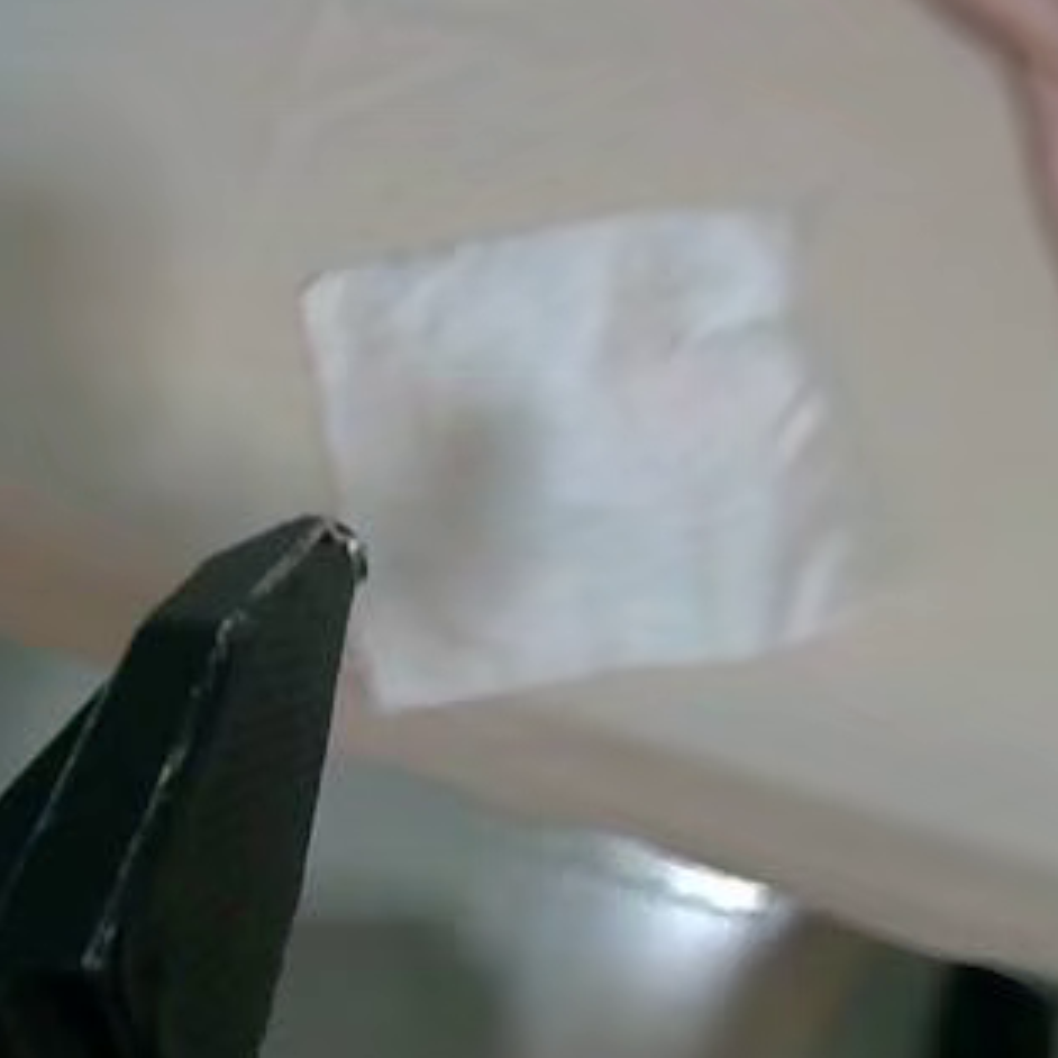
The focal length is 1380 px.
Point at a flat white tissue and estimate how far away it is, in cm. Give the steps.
Position in the image: (571, 453)
Opposite edges: (348, 501), (825, 410)
Span in pixels = sqrt((825 - 348)^2 + (501 - 410)^2) = 486 px
Physical span: about 9.8 cm
Distance from the camera = focal length * physical span / span in pixels = 1380 * 9.8 / 486 = 27.8 cm
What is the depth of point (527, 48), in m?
0.29
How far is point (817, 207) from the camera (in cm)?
29.0
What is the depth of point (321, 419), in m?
0.28
